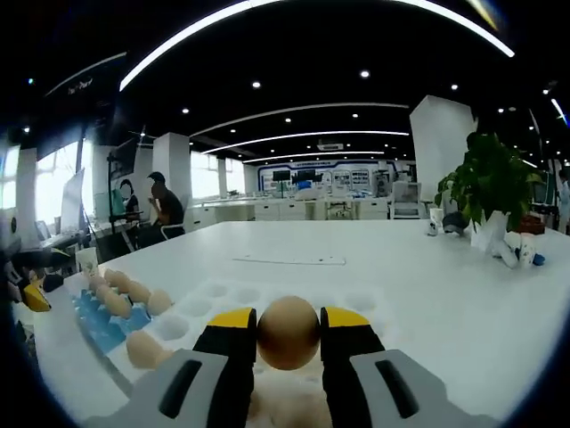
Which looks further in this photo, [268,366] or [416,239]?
[416,239]

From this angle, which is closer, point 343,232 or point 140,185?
point 343,232

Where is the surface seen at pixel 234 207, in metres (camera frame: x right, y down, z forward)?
(-1.057, -0.269, 3.594)

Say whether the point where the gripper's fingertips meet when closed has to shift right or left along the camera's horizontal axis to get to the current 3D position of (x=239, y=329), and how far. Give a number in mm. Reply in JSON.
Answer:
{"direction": "left", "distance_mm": 34}

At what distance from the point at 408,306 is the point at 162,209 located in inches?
85.56

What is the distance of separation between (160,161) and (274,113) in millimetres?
2882

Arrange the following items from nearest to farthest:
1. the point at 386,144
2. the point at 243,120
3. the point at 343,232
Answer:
the point at 343,232, the point at 243,120, the point at 386,144

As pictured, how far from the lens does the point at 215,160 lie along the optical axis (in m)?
6.03

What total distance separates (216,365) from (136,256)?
2.251ft

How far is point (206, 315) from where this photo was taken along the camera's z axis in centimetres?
19.7

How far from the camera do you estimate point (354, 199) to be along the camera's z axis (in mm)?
2555

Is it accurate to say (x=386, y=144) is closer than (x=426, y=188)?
No

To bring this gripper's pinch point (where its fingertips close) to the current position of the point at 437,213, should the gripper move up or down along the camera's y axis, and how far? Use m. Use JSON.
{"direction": "up", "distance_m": 0.089}

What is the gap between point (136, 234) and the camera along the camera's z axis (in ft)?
5.75

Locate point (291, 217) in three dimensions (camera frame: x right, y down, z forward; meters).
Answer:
(0.048, -0.056, 2.712)

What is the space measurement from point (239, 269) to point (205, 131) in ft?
16.16

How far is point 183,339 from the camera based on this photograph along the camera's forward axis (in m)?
0.15

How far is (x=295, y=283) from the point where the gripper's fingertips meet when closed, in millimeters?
224

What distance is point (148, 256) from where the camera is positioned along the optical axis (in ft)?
1.65

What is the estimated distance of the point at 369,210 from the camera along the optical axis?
244.7cm

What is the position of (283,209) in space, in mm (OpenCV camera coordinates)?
(-68, -160, 2728)

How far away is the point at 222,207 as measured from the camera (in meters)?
3.25

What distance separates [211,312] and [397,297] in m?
0.28

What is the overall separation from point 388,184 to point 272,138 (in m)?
3.71

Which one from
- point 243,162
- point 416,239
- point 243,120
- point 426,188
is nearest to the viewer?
point 416,239

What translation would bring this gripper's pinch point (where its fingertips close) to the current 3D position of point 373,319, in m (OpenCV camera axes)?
(0.084, 0.054, 0.045)

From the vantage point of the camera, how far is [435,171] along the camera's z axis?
239.2 centimetres
